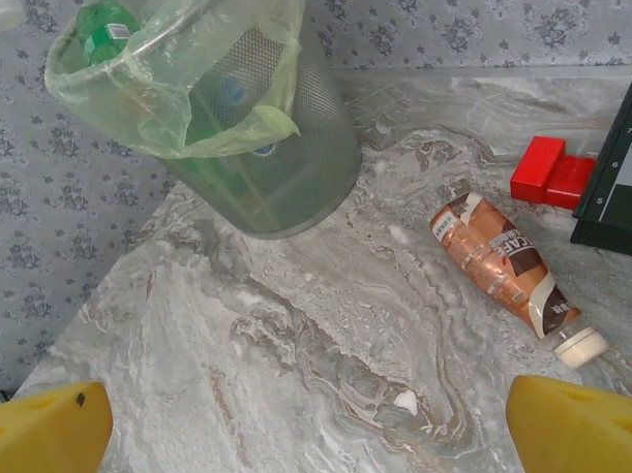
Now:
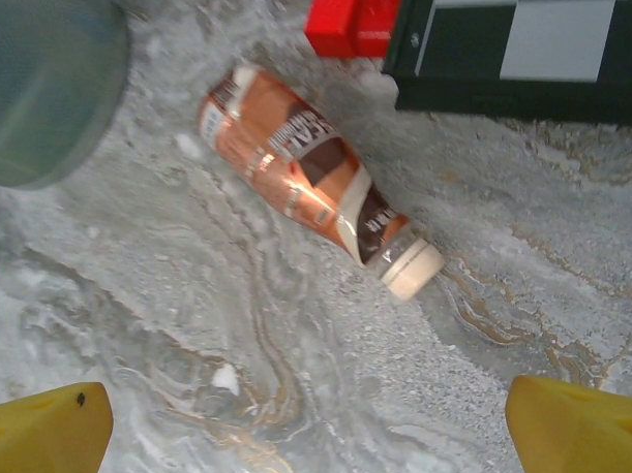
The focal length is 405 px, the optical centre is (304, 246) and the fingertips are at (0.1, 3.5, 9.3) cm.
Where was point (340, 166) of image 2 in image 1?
[535, 268]
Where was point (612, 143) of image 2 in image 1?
out of view
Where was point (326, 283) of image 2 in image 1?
[502, 347]
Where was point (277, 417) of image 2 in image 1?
[448, 438]
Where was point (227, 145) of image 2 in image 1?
[453, 238]
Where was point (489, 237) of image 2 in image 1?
out of view
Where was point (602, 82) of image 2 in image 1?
out of view
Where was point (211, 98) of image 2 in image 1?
[449, 208]
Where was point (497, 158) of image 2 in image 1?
out of view
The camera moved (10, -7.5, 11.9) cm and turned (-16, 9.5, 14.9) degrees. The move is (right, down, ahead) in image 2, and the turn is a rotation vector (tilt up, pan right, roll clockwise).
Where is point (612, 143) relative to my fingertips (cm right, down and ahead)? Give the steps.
In image 1: out of view, so can't triangulate
Estimated depth ≈ 20.5 cm
Right of the camera ≈ 15.8 cm
Down from the camera ≈ -5.3 cm
Offset = (right, down, depth) − fingertips = (15.8, -5.3, 20.5) − (0.1, 3.5, 9.3) = (15.7, -8.8, 11.2) cm
Is that point where the fingertips would close? no
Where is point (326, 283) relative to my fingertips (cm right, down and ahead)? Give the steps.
In image 1: (502, 347)
Lens distortion: small
With the camera's turn undone = (502, 347) rotated by (16, -9.5, -14.9) degrees = (426, 189)
Shift in x = 426 − 326 = 100 px
Pixels from centre = 426 − 304 = 122 px
Depth = (focal length × move right − pixels from centre × move ahead) ÷ shift = (405 × 10 − 122 × 11.9) ÷ 100 = (4050 − 1451.8) ÷ 100 = 2598.2 ÷ 100 = 26.0 cm
Right of the camera = (x − centre x) × depth ÷ focal length = (326 − 304) × 26.0 ÷ 405 = 1.4 cm
Down from the camera = (y − centre y) × depth ÷ focal length = (283 − 246) × 26.0 ÷ 405 = 2.4 cm
Offset = (right, down, depth) − fingertips = (1.4, 2.4, 26.0) − (0.1, 3.5, 9.3) = (1.3, -1.1, 16.7) cm
Is that point where the fingertips would close? no
